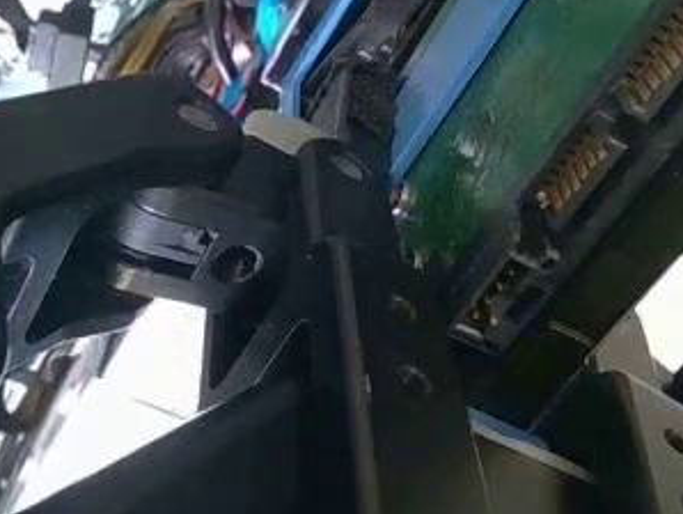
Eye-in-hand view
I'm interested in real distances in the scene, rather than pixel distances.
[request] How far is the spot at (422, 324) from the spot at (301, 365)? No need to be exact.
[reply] Approx. 13 millimetres
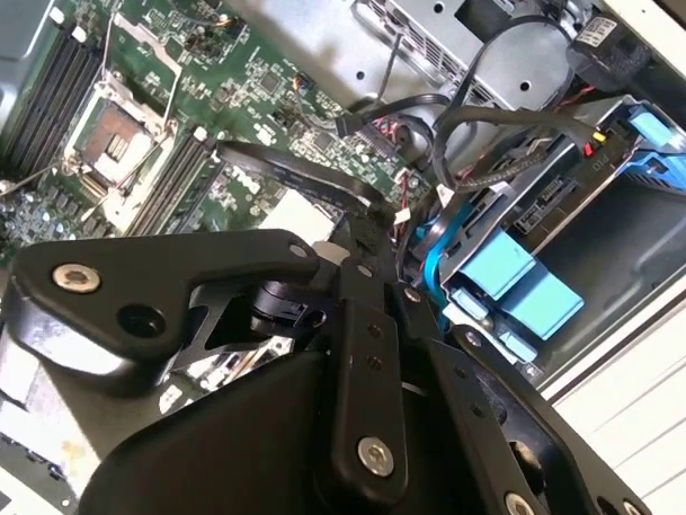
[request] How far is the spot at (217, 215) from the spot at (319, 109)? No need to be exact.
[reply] Approx. 118 millimetres
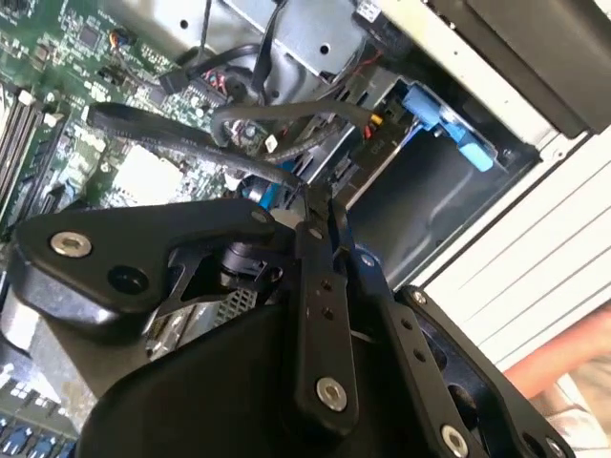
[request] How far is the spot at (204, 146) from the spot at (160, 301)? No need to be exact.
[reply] Approx. 98 millimetres
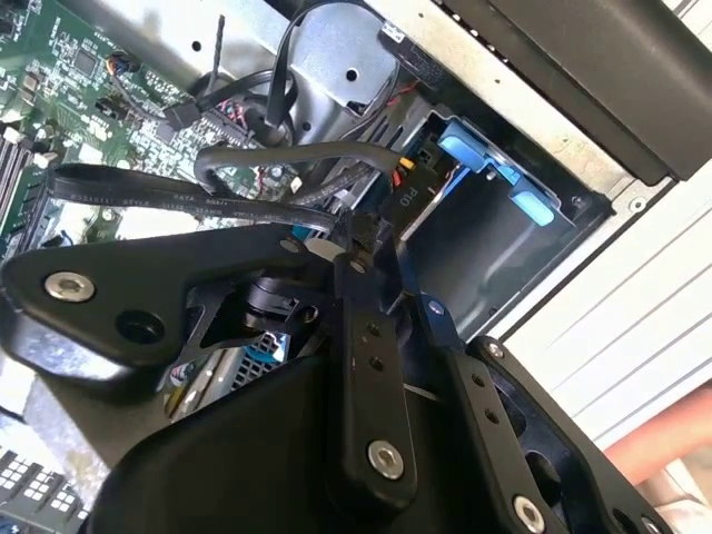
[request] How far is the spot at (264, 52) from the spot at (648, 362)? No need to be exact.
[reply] Approx. 382 millimetres
